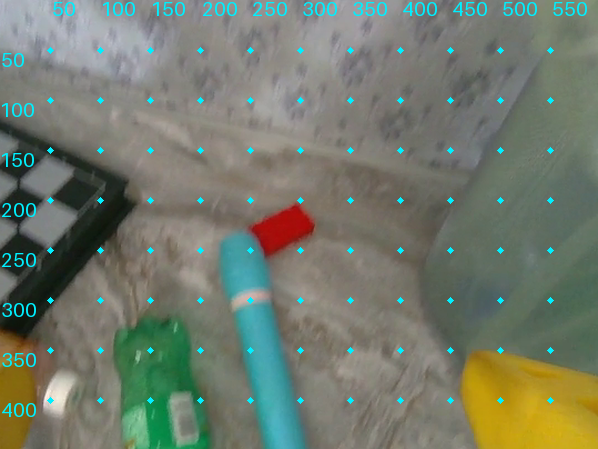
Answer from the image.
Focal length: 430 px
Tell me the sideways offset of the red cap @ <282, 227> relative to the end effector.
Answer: It comes to 3.8 centimeters right.
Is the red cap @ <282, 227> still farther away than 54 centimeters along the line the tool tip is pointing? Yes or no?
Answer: no
